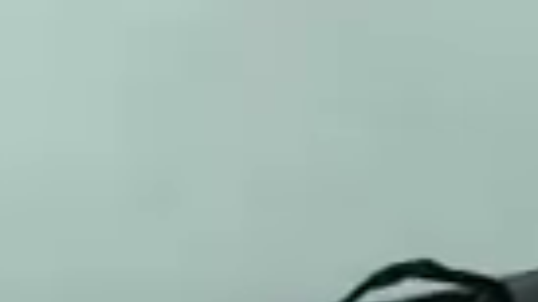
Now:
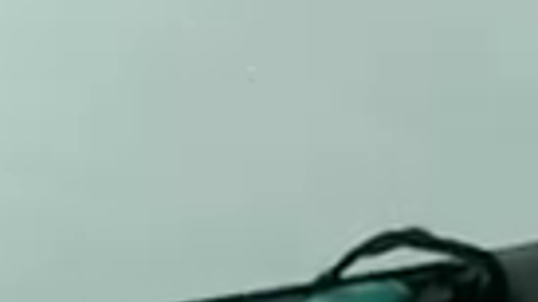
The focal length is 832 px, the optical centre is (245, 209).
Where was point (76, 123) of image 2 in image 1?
[86, 162]
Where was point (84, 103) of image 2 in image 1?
[93, 142]
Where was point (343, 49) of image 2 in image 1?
[347, 81]
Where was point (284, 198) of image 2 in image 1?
[293, 230]
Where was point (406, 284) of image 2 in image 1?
out of view
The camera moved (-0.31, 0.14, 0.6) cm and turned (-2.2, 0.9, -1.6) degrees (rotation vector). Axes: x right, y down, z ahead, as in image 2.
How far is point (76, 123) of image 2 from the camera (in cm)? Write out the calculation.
In image 1: (86, 162)
Lens distortion: small
Without the rotation = (86, 162) rotated by (2.2, -0.9, 1.6) degrees = (74, 125)
Shift in x = 74 - 76 = -2 px, too small to triangulate
Depth by eye ≈ 67.7 cm
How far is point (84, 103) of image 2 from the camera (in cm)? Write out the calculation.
In image 1: (93, 142)
Lens distortion: small
Without the rotation = (93, 142) rotated by (2.2, -0.9, 1.6) degrees = (81, 105)
Shift in x = 81 - 84 = -3 px, too small to triangulate
Depth by eye ≈ 67.0 cm
